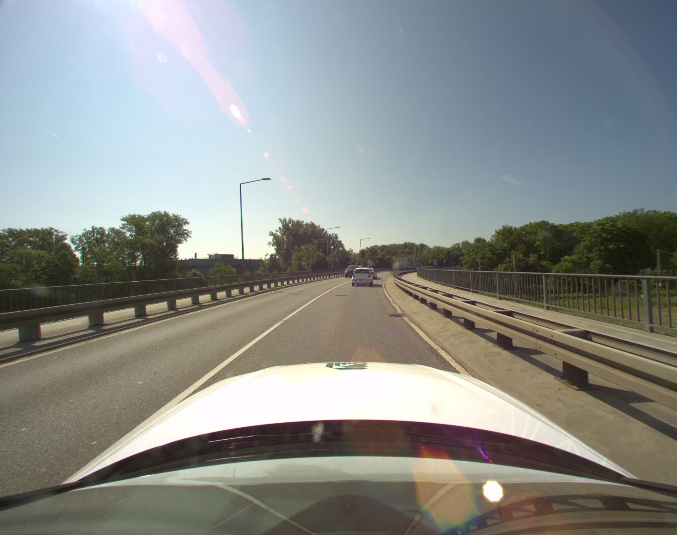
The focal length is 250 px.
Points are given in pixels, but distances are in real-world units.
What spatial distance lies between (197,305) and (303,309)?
445 centimetres

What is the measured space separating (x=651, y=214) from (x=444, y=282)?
107m

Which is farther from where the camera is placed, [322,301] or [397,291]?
[397,291]

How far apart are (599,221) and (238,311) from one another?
108052 millimetres

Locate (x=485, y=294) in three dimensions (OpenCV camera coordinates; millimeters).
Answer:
(5975, 1173, 10670)

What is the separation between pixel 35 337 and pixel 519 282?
12.3 meters

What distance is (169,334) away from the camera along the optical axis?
5.84 m

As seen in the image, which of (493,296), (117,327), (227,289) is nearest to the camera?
(117,327)

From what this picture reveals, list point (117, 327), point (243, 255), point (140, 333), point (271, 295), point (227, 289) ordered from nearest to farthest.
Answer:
point (140, 333) → point (117, 327) → point (227, 289) → point (271, 295) → point (243, 255)

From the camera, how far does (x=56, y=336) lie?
5.45 metres

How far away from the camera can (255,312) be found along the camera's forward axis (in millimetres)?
8616

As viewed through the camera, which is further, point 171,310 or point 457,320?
point 171,310

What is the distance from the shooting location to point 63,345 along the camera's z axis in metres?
5.07

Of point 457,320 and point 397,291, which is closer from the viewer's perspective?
point 457,320

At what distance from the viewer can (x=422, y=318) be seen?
270 inches

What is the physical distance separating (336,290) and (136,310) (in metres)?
10.4

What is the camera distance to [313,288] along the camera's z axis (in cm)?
1879

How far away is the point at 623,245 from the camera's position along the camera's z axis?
238 ft

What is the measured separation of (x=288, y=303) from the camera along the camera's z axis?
10726 millimetres

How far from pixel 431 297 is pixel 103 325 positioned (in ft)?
28.9

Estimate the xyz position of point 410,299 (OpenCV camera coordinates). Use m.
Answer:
(2.83, 1.38, 10.66)

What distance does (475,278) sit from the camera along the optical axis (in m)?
11.2

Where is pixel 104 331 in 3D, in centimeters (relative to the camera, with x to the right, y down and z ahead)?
(-570, 154, 606)
